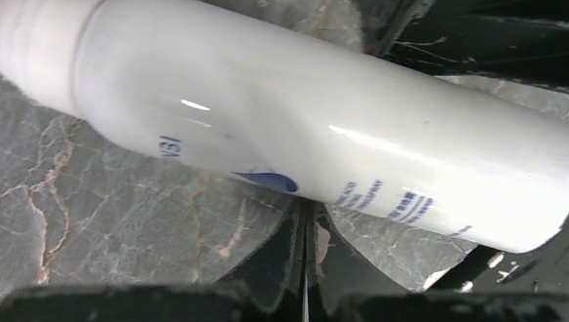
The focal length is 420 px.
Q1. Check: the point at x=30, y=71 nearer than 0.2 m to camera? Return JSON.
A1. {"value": true}

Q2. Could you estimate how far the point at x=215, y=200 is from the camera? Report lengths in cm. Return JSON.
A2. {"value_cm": 15.2}

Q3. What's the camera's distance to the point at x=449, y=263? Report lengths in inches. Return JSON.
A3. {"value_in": 6.2}

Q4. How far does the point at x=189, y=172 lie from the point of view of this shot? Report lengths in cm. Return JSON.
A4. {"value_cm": 14.9}

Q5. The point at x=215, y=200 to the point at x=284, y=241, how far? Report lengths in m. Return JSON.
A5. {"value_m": 0.056}

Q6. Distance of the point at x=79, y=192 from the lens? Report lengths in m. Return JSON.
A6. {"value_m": 0.151}

